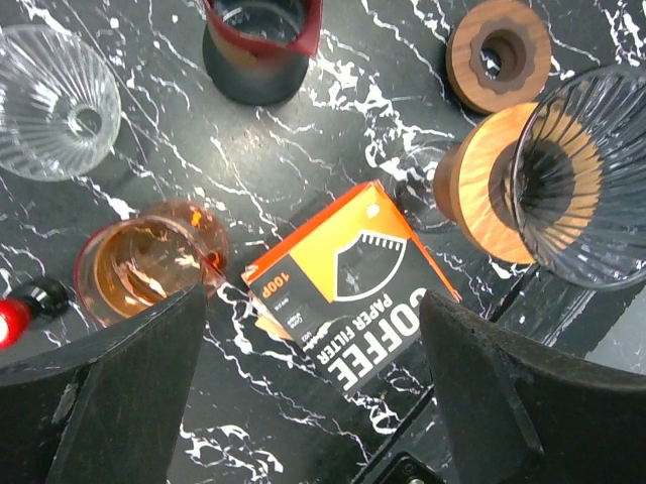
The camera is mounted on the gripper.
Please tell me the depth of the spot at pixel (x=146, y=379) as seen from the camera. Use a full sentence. Measured from the camera, the spot at pixel (x=146, y=379) is 9.7 cm away.
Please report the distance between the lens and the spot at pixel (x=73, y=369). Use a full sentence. The spot at pixel (x=73, y=369) is at a depth of 7.0 cm.
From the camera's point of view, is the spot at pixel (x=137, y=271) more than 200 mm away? Yes
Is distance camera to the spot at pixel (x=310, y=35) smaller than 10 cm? No
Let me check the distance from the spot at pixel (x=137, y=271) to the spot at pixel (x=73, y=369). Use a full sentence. The actual distance between the spot at pixel (x=137, y=271) and the spot at pixel (x=73, y=369) is close to 30.4 cm.
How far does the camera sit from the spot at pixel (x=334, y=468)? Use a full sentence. The z-distance from the camera to the spot at pixel (x=334, y=468) is 40.7 cm.
